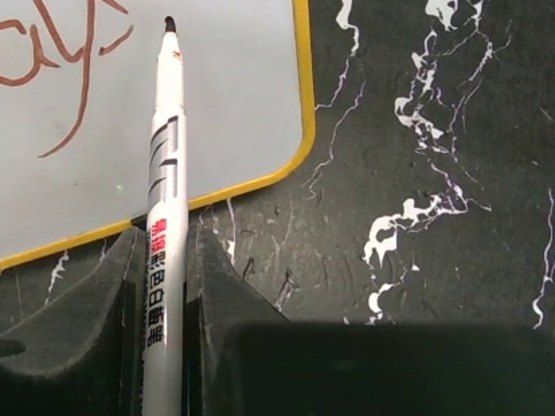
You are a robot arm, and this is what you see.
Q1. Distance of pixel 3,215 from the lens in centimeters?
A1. approximately 23.8 centimetres

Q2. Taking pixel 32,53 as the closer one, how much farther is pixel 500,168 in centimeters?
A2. approximately 14.2 centimetres

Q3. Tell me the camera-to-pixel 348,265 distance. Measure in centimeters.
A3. approximately 31.3 centimetres

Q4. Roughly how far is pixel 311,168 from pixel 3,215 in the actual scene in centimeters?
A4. approximately 15.8 centimetres

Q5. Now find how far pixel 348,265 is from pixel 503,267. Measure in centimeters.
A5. approximately 8.3 centimetres

